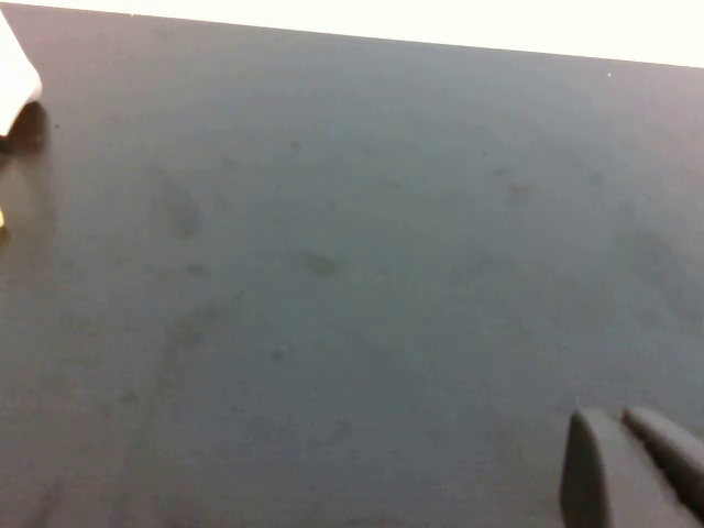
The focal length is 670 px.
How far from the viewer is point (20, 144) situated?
0.361 metres

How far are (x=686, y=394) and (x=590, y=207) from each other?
0.394ft

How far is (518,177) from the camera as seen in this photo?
0.375 m

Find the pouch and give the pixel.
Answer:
[14,85]

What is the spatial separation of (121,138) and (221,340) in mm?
159

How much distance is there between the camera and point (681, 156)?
15.87 inches

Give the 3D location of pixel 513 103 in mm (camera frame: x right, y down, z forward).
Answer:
(105, -113, 433)

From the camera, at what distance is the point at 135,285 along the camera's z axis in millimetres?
293

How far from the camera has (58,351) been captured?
0.265 metres

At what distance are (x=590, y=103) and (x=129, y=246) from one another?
1.007ft

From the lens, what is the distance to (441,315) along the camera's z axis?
296 millimetres

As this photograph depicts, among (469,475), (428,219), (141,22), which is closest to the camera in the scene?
(469,475)

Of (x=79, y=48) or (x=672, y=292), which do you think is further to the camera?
(x=79, y=48)

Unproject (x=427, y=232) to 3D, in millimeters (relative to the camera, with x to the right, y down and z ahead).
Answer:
(39, -23, 335)

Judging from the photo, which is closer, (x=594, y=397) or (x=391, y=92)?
(x=594, y=397)

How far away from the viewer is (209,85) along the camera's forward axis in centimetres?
42.0

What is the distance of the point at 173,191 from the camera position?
13.42 inches

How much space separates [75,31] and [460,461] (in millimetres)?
386
